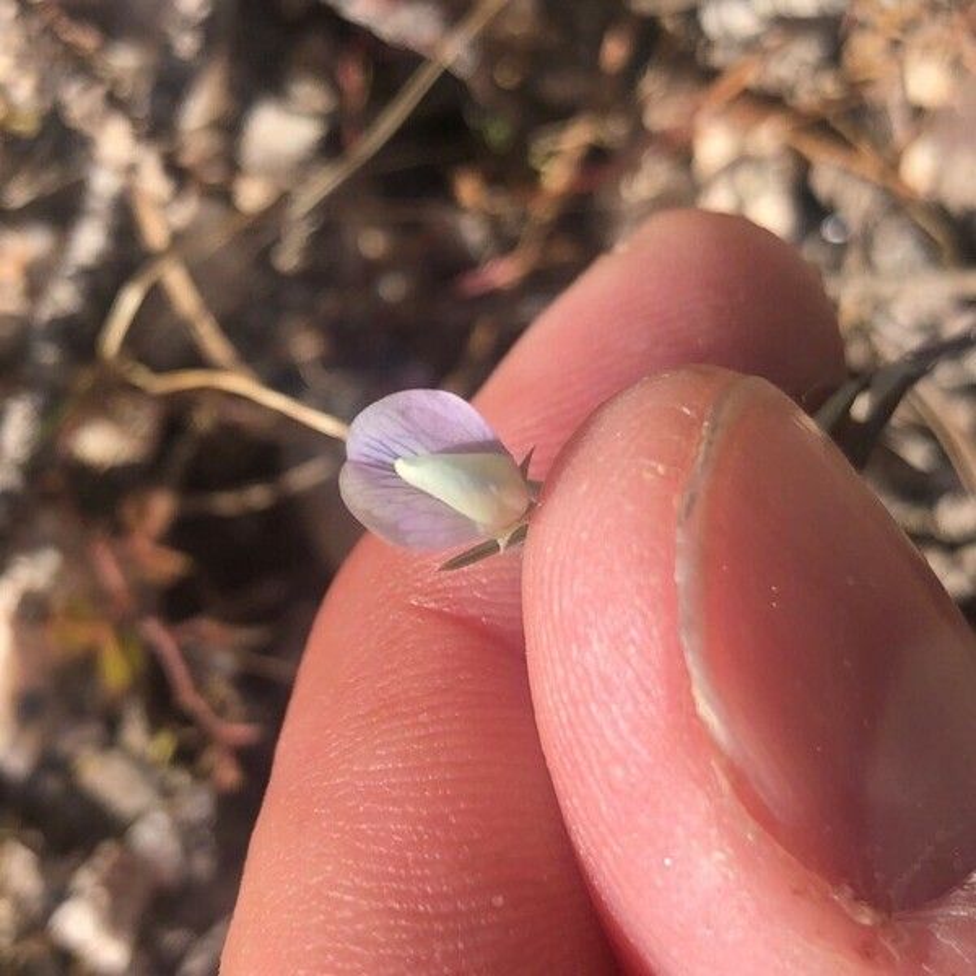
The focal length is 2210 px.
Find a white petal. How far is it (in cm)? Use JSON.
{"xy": [472, 485], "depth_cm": 10.2}
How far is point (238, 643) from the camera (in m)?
0.14
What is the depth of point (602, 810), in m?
0.10
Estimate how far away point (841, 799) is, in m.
0.10
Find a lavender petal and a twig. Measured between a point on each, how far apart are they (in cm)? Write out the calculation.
Lavender petal: pixel (417, 428), depth ≈ 10.4 cm
Twig: pixel (238, 391), depth ≈ 14.3 cm
Gap in the image plane ≈ 1.3 cm
Depth gap = 14.3 - 10.4 = 3.9 cm
Distance = √(gap in the image plane² + depth gap²) = √(1.3² + 3.9²) = 4.1 cm
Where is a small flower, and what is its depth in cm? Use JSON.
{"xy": [435, 475], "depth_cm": 10.2}
